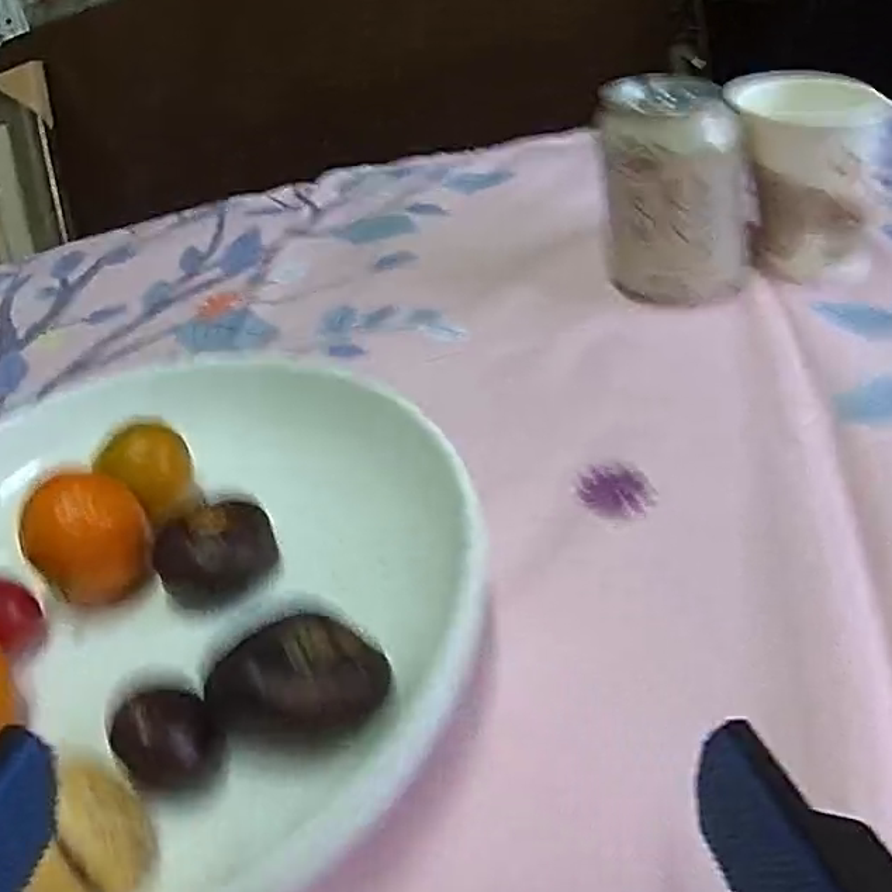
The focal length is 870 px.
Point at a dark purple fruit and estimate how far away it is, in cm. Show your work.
Location: (221, 548)
Edges: (155, 572), (273, 532)
Apparent span = √((273 − 155)² + (572 − 532)²) = 125 px
Actual span ≈ 3.9 cm
Depth = focal length × actual span / apparent span = 870 × 3.9 / 125 = 27.1 cm
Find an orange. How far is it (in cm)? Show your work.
Location: (80, 522)
Edges: (39, 483), (138, 585)
Apparent span = √((138 − 39)² + (585 − 483)²) = 142 px
Actual span ≈ 4.6 cm
Depth = focal length × actual span / apparent span = 870 × 4.6 / 142 = 28.2 cm
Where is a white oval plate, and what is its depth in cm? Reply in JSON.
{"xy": [362, 484], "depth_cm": 28.5}
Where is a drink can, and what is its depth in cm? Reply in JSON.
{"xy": [674, 168], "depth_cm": 32.1}
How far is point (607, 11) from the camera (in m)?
0.926
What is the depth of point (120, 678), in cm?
25.5
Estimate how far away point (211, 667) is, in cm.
21.6
